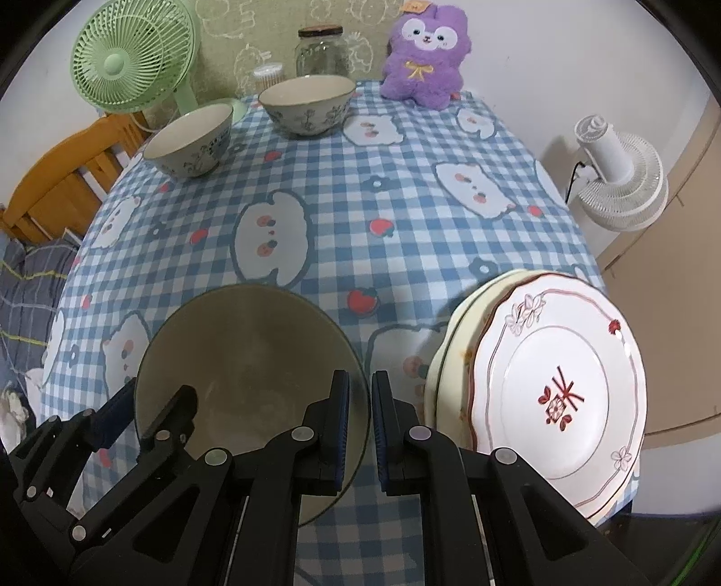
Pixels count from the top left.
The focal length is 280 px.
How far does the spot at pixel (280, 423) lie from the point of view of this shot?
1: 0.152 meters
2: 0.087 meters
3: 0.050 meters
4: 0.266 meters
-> 1
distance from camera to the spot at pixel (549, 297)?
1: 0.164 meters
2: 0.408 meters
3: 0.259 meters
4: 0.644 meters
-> 1
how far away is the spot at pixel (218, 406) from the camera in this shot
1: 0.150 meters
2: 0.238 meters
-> 1
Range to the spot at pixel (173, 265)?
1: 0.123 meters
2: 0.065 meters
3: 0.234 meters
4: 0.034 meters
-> 3
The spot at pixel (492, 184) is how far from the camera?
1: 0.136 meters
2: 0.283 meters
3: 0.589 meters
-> 2
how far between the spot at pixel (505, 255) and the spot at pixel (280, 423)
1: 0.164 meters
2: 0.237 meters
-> 2
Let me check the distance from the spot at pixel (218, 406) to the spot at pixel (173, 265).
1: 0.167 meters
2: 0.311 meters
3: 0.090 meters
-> 1
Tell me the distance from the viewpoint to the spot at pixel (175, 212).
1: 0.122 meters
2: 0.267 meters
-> 2
